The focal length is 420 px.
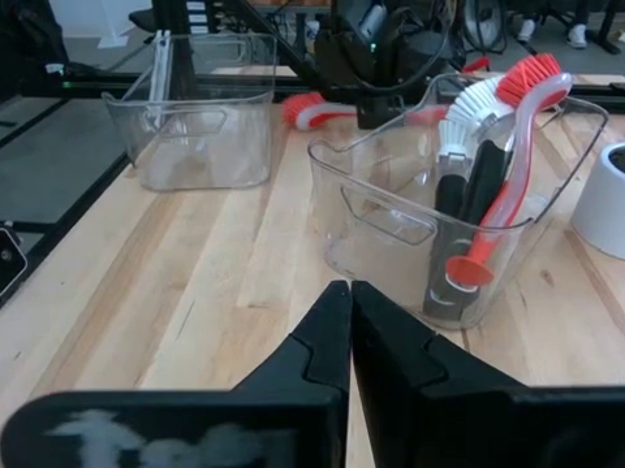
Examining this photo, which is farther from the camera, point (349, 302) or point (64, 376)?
point (64, 376)

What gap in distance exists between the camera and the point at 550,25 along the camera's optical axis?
410.9 cm

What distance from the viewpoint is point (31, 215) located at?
1852mm

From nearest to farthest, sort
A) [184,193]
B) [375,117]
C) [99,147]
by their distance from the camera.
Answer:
1. [184,193]
2. [375,117]
3. [99,147]

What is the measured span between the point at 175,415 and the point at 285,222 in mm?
388

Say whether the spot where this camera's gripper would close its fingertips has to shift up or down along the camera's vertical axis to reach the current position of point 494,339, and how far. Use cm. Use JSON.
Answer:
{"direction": "down", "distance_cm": 6.0}

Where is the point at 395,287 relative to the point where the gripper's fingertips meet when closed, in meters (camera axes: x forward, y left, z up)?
(0.233, -0.055, -0.026)

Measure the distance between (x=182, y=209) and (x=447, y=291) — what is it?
275 millimetres

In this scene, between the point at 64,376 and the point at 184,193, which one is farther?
the point at 184,193

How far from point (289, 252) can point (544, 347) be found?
21.7cm

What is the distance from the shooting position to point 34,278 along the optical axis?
0.36 m

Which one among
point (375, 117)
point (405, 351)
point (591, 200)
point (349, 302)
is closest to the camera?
point (405, 351)

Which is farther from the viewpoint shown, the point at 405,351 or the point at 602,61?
the point at 602,61

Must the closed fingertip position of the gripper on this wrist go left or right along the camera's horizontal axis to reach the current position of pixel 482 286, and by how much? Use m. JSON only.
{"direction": "right", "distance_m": 0.108}

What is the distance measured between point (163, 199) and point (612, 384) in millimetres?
424

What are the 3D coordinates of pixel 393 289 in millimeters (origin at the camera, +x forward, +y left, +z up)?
(344, -66, -45)

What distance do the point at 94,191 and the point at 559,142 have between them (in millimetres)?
581

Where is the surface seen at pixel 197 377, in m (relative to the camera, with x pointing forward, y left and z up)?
(0.289, 0.078, -0.098)

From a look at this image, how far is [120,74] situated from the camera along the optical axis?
2.283 ft

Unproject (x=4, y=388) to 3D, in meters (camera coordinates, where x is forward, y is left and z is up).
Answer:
(0.283, 0.206, -0.103)

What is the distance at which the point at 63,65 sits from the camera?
0.69 m

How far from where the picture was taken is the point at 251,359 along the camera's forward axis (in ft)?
0.98

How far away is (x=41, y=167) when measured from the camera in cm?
216.8

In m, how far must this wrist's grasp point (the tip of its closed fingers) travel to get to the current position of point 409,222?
0.20

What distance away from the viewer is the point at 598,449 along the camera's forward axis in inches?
1.35

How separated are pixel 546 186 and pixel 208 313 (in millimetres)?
389

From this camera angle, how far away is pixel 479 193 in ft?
1.05
